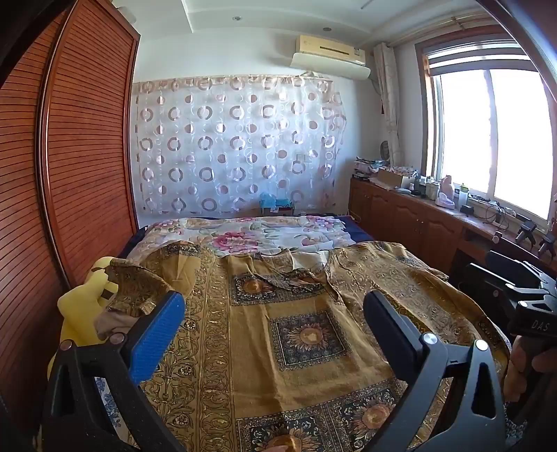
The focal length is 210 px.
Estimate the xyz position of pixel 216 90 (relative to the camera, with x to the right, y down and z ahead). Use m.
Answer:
(-0.546, -1.368, 1.667)

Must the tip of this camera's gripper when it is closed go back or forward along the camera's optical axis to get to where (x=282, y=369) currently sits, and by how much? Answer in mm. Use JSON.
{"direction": "forward", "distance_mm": 95}

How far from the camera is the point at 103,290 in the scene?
41.8 centimetres

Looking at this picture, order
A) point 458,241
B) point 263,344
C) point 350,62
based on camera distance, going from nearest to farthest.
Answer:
point 263,344 → point 458,241 → point 350,62

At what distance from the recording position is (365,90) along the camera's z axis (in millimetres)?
1871

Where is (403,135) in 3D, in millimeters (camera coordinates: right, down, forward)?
(1321, -994, 1724)

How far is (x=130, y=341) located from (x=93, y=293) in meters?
0.510

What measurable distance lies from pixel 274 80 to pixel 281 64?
22.1cm

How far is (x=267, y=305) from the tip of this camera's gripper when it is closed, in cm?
22.9

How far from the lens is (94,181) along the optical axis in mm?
702

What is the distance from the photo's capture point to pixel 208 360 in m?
0.232

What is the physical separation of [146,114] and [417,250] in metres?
2.667

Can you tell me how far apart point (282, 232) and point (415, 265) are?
91.5 cm

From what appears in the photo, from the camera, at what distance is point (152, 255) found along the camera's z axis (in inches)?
15.50

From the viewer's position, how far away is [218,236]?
1220mm

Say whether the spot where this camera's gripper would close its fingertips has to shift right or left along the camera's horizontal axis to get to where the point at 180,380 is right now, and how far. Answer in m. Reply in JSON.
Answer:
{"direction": "left", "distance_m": 0.110}

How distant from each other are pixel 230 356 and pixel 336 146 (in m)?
2.205

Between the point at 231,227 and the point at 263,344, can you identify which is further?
the point at 231,227

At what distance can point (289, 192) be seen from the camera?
2.156 metres

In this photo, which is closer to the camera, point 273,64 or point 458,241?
point 458,241

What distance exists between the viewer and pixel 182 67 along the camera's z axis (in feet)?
4.949

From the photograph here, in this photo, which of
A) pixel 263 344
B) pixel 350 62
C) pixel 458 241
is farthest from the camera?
pixel 350 62

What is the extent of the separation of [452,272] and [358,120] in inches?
70.52

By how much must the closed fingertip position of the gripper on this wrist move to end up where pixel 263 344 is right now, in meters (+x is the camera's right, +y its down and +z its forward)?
(-0.013, 0.115, 0.135)

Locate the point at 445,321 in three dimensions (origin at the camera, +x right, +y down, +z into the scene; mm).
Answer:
(297, 152, 261)

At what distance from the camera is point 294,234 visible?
1.284m
